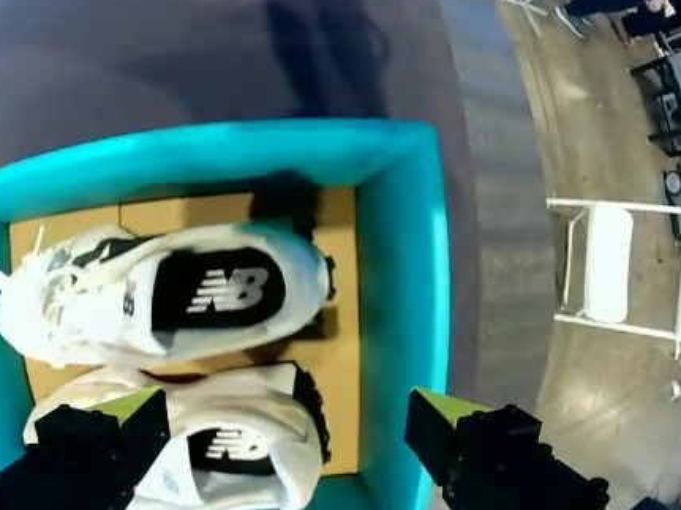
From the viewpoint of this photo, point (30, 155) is 8.7 inches away.
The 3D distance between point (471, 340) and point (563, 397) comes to 63.4 inches.
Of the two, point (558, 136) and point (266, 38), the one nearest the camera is point (266, 38).
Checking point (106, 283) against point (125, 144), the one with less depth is point (125, 144).
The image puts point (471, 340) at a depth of 12.8 inches.
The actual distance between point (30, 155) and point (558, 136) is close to 71.5 inches.
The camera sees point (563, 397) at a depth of 53.4 inches.
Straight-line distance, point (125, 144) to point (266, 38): 8.7 inches.
